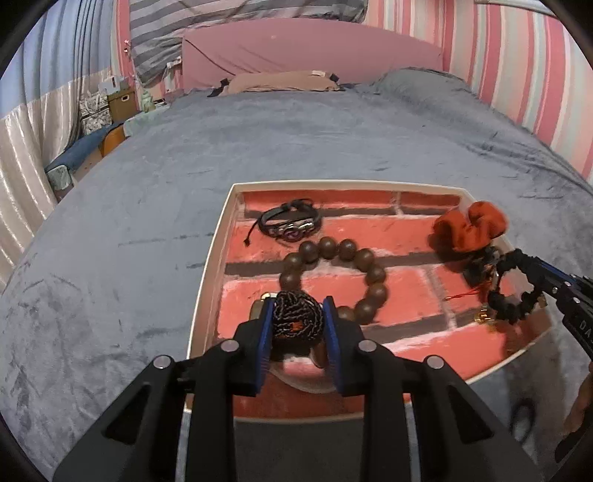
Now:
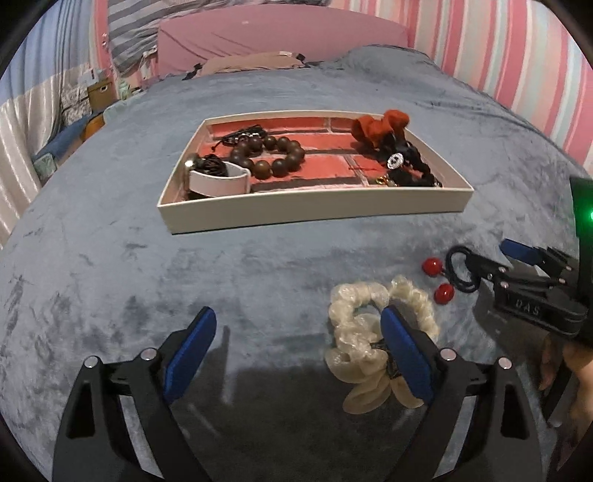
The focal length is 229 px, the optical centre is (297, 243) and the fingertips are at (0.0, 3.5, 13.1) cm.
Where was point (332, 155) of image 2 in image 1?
[410, 268]
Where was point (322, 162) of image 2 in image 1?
[401, 288]
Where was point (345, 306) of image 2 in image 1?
out of view
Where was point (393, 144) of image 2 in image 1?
[484, 257]
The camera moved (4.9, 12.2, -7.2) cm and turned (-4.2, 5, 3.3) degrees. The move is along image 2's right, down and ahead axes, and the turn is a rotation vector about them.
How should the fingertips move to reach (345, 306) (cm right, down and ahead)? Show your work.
Match in image 1: out of view, so can't triangulate
Depth ≈ 11.7 cm
Right of the camera ≈ 2.6 cm
Down from the camera ≈ 3.4 cm
Offset = (right, down, depth) - fingertips = (2.6, 3.4, 11.7) - (0.0, 3.5, 13.1) = (2.6, -0.1, -1.4) cm
Between the fingers? maybe
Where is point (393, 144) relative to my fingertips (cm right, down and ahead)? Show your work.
Match in image 1: (484, 257)
Lens distortion: too large to triangulate
Depth ≈ 26.2 cm
Right of the camera ≈ 12.6 cm
Down from the camera ≈ -13.0 cm
Offset = (right, down, depth) - fingertips = (12.6, -13.0, 26.2) - (0.0, 3.5, 13.1) = (12.6, -16.5, 13.1) cm
Between the fingers? no
